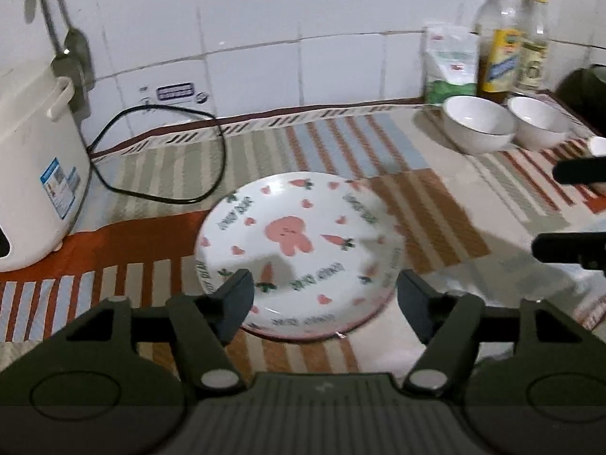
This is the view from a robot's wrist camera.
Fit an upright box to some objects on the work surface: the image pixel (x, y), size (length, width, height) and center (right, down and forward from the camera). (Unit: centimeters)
1. white plate: [323, 252]; [19.3, 18.9, 4.3]; [-0.1, 2.7, 35.7] cm

